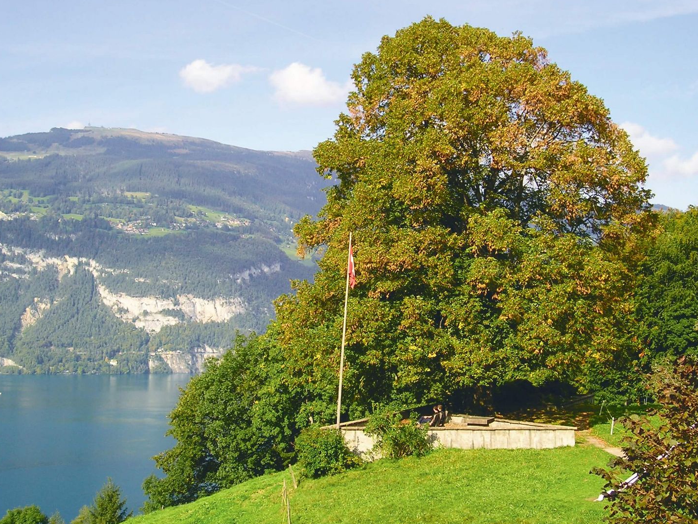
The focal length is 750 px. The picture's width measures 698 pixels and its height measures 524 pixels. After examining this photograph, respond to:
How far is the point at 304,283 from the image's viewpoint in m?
33.0

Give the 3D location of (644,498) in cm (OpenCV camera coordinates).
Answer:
(445, 356, 1122)

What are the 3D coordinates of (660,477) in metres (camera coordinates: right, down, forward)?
(4.66, 3.23, 11.18)

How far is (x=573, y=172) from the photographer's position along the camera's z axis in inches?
1140

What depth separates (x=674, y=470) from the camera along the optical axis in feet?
36.1

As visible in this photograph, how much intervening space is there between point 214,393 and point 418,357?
2169 centimetres

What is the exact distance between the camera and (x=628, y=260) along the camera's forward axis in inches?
1273

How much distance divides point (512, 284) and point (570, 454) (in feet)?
21.6

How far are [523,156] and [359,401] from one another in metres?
12.4

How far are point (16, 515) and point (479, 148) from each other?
39.3 m

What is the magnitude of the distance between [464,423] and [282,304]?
1033 cm

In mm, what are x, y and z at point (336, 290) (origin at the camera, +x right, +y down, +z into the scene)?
(-539, 1203, 31666)

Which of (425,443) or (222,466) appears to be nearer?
(425,443)

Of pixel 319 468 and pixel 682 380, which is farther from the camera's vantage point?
pixel 319 468

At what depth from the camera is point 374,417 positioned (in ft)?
88.2

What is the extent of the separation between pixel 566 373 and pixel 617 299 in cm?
353

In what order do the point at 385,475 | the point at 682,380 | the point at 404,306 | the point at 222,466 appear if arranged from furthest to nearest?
the point at 222,466, the point at 404,306, the point at 385,475, the point at 682,380

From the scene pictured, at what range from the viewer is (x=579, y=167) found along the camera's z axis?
28821 mm

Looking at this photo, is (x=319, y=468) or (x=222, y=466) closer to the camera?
(x=319, y=468)

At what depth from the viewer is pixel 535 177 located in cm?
3082

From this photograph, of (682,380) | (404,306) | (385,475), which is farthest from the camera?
(404,306)

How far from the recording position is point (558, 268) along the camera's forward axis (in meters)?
27.6

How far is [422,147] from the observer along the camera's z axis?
96.6ft
